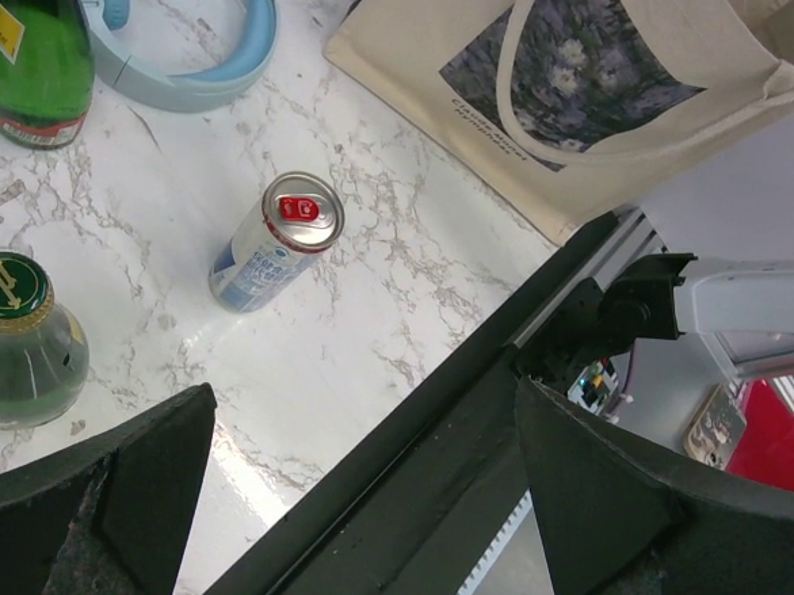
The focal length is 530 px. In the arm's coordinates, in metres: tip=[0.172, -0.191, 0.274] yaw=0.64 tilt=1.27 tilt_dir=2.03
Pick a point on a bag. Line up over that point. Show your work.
Bag: pixel (632, 68)
Going straight down, the gripper lands at: (179, 468)
Offset right in the image ≈ 0.266 m
Offset up in the image ≈ 0.294 m
Image right, in the arm's axes = (cos(yaw), sin(yaw)) = (cos(0.64), sin(0.64)) = (0.802, 0.597)
Image up, in the arm's axes = (-sin(yaw), cos(yaw)) = (-0.597, 0.802)
Move = offset right × image right + offset up × image up = 0.266 × (0.802, 0.597) + 0.294 × (-0.597, 0.802) = (0.038, 0.395) m
New position = tip + move = (0.172, -0.191) + (0.038, 0.395) = (0.210, 0.204) m
Distance to move = √(0.038² + 0.395²) = 0.397 m
Lined up already (within 0.02 m)? 0.397 ≥ 0.02, so no
